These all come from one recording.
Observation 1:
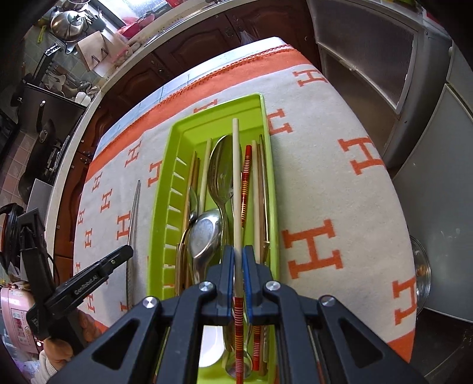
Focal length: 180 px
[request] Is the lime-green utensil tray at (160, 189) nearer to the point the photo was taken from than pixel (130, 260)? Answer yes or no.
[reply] yes
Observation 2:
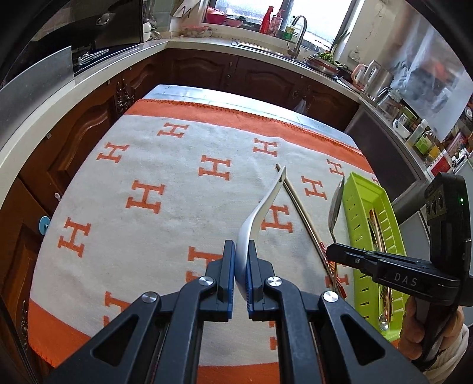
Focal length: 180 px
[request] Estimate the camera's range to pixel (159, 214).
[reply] 206 mm
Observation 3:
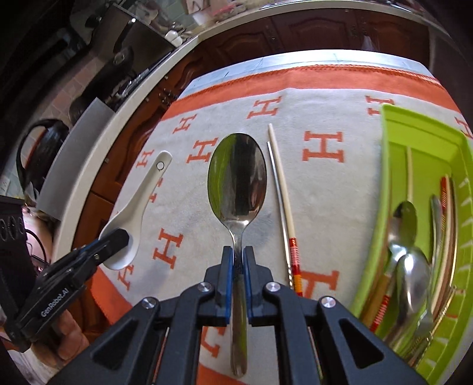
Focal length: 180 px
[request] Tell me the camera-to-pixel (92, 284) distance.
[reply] 284 mm
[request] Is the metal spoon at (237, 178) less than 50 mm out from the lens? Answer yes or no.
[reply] no
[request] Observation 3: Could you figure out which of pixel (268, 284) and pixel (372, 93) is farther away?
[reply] pixel (372, 93)
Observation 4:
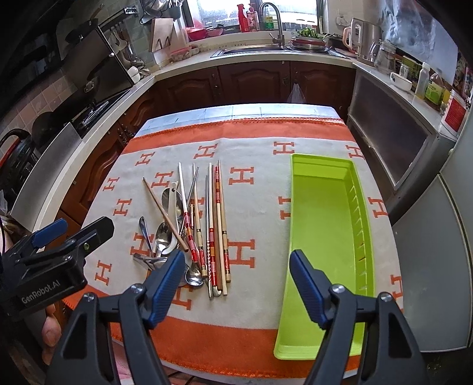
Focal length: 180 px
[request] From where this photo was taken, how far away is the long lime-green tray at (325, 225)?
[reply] 259 mm
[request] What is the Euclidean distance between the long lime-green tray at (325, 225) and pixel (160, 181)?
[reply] 332 mm
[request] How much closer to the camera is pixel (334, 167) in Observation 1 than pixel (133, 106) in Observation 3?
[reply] 254 mm
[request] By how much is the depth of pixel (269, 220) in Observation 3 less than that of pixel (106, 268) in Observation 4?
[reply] 92 mm
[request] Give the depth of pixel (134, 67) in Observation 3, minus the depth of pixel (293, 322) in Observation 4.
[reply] 460 mm
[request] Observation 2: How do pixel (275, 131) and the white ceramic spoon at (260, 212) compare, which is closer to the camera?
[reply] the white ceramic spoon at (260, 212)
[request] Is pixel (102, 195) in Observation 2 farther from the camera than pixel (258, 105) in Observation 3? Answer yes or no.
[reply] no
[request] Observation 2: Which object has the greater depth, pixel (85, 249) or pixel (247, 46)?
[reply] pixel (247, 46)
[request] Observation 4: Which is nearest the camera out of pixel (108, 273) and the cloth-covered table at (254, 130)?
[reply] pixel (108, 273)
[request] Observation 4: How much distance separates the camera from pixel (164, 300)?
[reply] 79 mm
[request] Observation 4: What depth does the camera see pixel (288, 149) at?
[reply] 369 mm
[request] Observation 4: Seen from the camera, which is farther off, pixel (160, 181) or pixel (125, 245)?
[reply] pixel (160, 181)
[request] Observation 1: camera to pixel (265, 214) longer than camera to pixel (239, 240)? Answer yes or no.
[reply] yes
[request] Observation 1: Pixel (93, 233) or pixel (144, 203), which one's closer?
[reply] pixel (144, 203)
